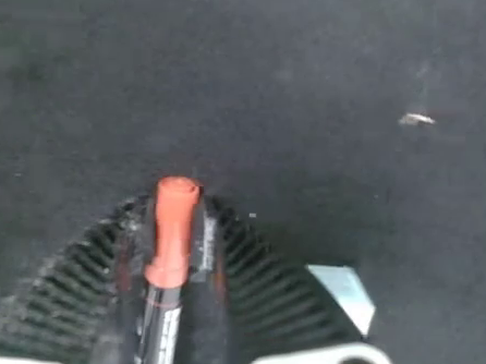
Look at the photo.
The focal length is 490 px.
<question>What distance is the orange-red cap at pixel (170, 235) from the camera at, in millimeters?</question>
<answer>approx. 121 millimeters</answer>
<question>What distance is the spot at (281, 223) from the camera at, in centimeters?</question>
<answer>approx. 12.6 centimeters</answer>
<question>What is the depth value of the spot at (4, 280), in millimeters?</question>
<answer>approx. 127 millimeters</answer>
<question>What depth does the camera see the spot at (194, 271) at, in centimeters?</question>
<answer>approx. 12.8 centimeters</answer>
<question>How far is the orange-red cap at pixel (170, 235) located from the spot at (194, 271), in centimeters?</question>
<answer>approx. 1.3 centimeters</answer>
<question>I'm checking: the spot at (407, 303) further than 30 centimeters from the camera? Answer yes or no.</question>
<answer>no</answer>
